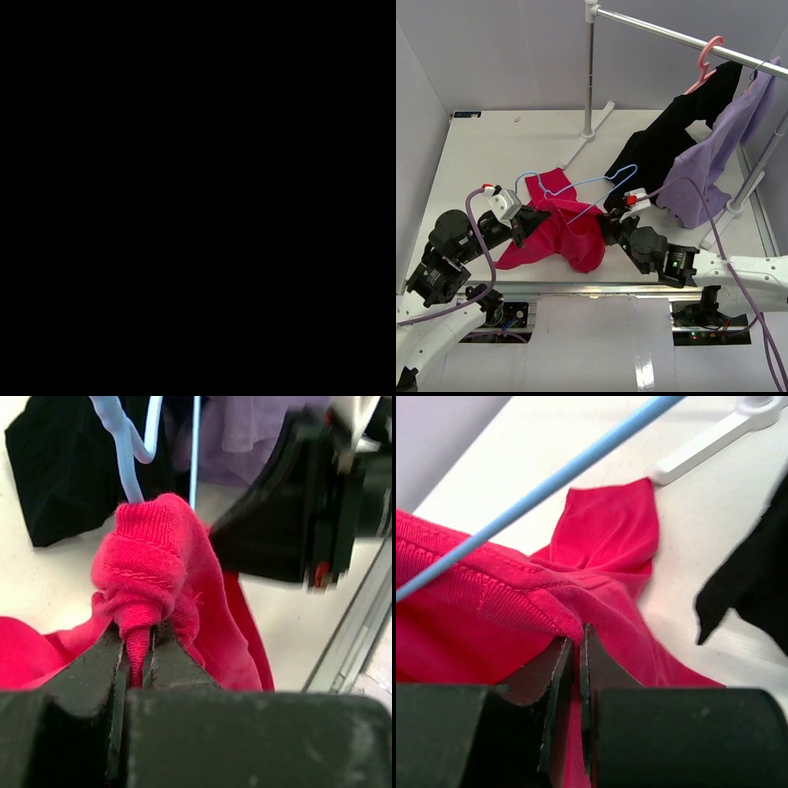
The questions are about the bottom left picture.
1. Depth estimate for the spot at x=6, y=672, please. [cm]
Somewhere near 44.0 centimeters.
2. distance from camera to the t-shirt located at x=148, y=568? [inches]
Around 4.6 inches.
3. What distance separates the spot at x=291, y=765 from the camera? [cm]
About 3.2 centimeters from the camera.
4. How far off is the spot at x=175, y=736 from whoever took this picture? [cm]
3.3 centimeters.
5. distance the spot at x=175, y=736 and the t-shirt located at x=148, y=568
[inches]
They're about 3.4 inches apart.
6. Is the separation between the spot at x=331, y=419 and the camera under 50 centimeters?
Yes.
